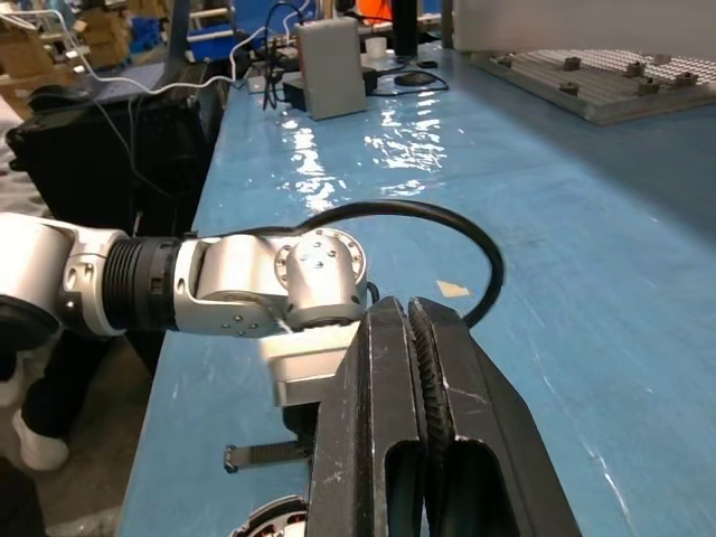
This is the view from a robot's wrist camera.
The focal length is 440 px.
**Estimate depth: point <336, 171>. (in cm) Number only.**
64

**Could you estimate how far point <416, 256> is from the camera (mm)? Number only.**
449

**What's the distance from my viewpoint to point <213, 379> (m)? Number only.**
0.37

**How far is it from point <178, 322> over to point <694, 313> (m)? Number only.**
0.39

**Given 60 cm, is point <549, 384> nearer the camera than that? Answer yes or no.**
Yes

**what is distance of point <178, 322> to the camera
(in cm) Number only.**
26

